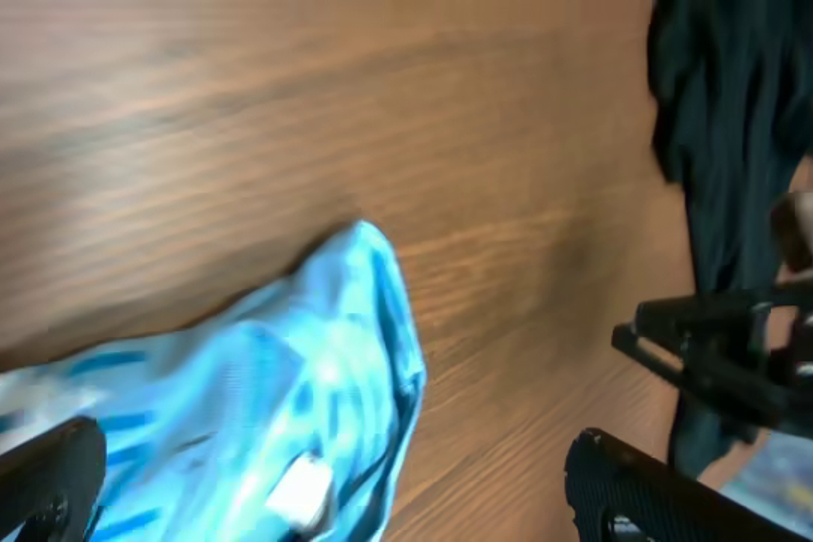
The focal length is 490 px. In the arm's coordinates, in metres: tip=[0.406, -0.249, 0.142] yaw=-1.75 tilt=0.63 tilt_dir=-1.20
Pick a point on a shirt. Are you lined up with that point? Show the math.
Shirt: pixel (264, 398)
Where the gripper would land if lowered vertically: (162, 306)
Offset right in the image ≈ 0.033 m
Offset up in the image ≈ -0.038 m
Image right, in the arm's axes = (cos(yaw), sin(yaw)) = (cos(-1.75), sin(-1.75)) = (-0.178, -0.984)
Image up, in the arm's axes = (-sin(yaw), cos(yaw)) = (0.984, -0.178)
Move = offset right × image right + offset up × image up = 0.033 × (-0.178, -0.984) + (-0.038) × (0.984, -0.178) = (-0.043, -0.026) m
Target = tip + move = (0.406, -0.249) + (-0.043, -0.026) = (0.363, -0.275) m
Distance to move = √((-0.043)² + (-0.026)²) = 0.050 m
Lined up (within 0.02 m)? 0.050 ≥ 0.02, so no
